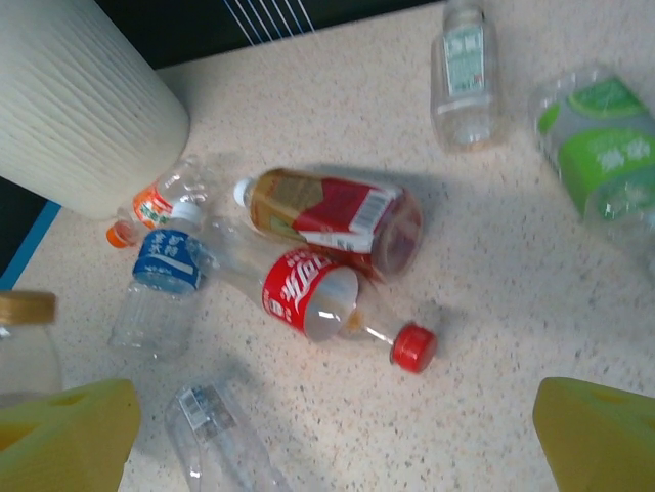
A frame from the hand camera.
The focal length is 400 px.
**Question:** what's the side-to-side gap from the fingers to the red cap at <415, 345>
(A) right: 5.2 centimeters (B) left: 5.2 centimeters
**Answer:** (A) right: 5.2 centimeters

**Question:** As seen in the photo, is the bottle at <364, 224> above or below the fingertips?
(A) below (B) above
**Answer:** (B) above

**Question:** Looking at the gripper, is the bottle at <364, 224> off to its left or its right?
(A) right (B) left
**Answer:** (A) right

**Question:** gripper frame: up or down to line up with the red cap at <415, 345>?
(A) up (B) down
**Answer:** (B) down

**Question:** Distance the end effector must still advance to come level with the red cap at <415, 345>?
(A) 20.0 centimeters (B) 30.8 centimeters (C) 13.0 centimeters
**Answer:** (C) 13.0 centimeters

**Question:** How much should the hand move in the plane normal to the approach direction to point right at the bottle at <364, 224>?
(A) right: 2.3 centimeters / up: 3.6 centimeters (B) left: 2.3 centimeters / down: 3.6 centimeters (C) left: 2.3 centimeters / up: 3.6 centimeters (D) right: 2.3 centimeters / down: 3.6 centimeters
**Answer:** (D) right: 2.3 centimeters / down: 3.6 centimeters

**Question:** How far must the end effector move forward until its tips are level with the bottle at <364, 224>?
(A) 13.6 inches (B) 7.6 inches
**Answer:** (B) 7.6 inches

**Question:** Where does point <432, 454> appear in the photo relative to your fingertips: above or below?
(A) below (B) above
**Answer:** (A) below

